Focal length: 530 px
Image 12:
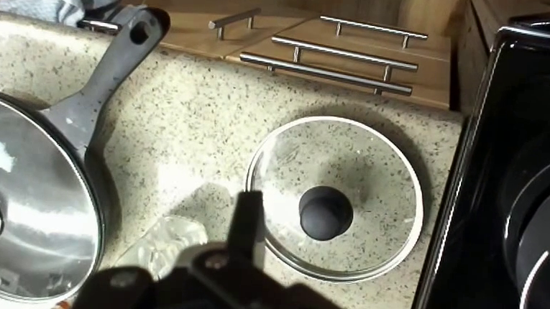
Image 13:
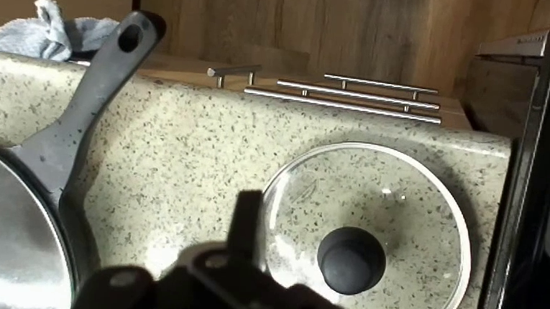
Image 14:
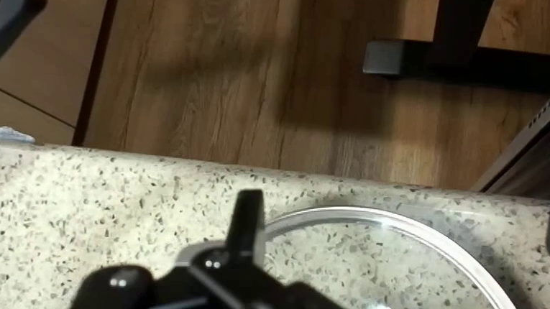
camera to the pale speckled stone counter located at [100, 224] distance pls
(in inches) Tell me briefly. Maybe 12.3 inches.
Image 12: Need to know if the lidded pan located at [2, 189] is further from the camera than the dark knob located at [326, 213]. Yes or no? yes
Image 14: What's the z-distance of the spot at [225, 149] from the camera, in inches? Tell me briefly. Around 49.0 inches.
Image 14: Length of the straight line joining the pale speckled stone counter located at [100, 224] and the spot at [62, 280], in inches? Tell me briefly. Approximately 1.5 inches.
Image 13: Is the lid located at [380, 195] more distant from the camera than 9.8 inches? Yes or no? yes
